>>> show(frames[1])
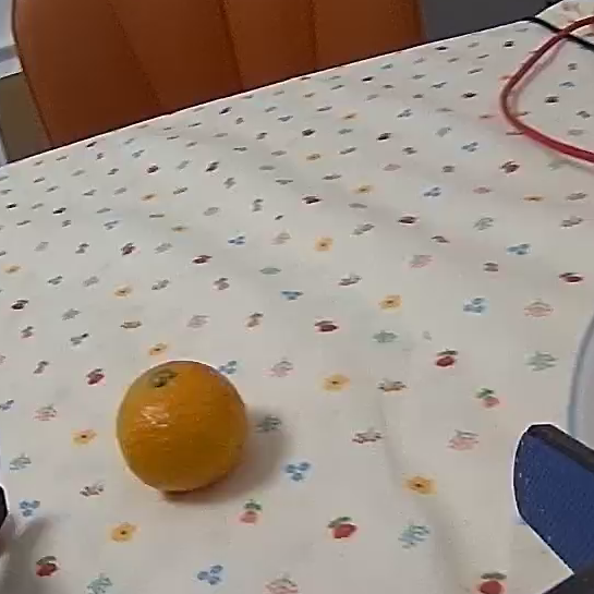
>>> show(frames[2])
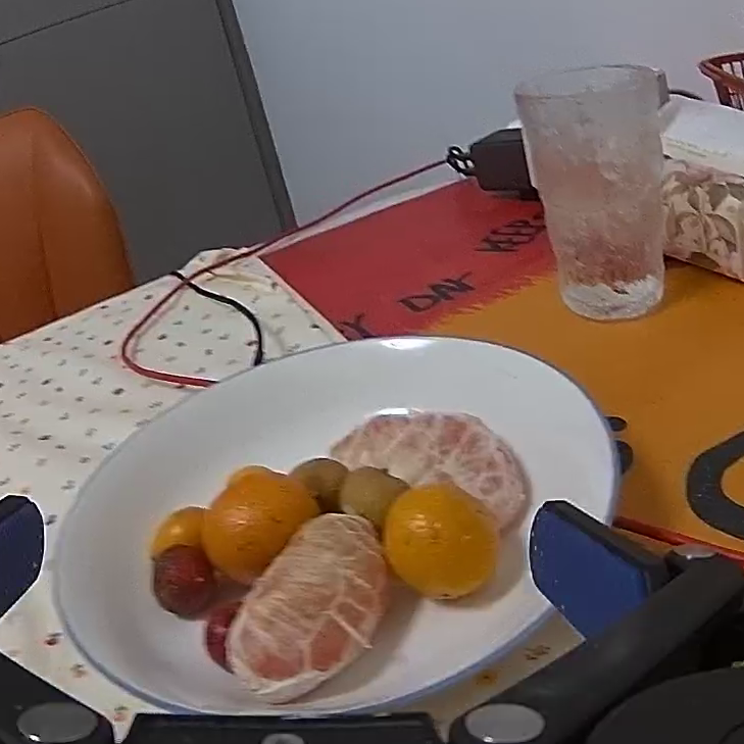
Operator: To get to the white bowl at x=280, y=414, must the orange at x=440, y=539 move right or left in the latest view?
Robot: Left.
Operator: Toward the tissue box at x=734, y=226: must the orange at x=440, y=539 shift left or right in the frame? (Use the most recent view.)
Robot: Right.
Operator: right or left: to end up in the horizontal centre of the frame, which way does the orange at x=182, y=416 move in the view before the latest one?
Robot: Right.
